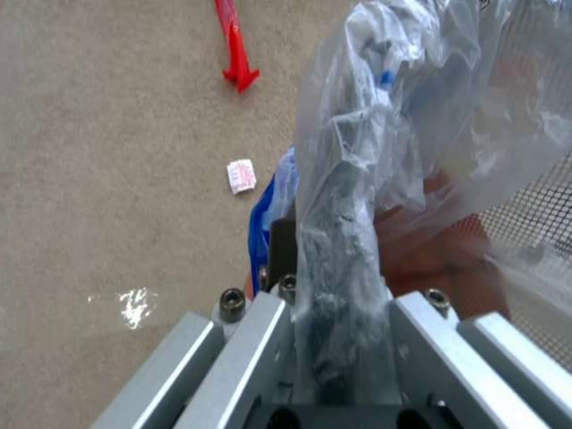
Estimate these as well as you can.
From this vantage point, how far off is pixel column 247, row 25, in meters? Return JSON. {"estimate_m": 0.645}
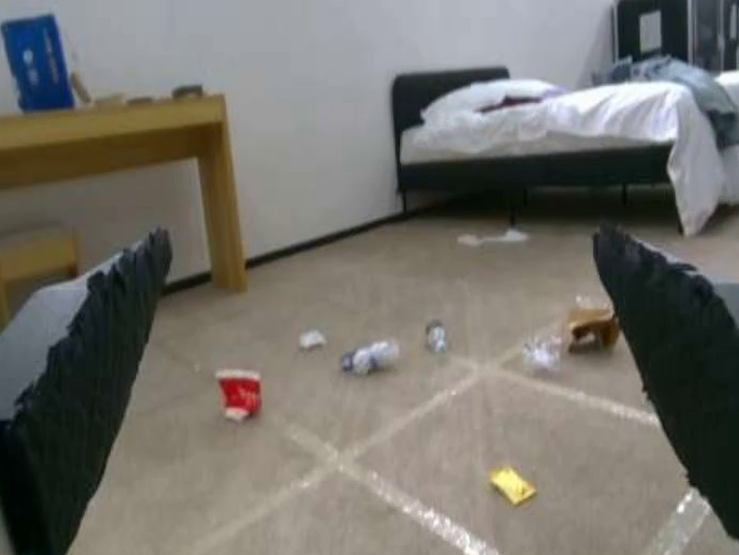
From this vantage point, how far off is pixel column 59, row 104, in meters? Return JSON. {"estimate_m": 2.157}
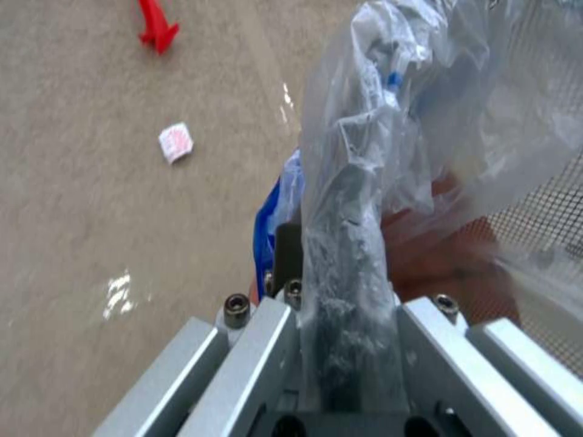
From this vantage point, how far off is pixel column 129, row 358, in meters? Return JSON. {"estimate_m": 0.376}
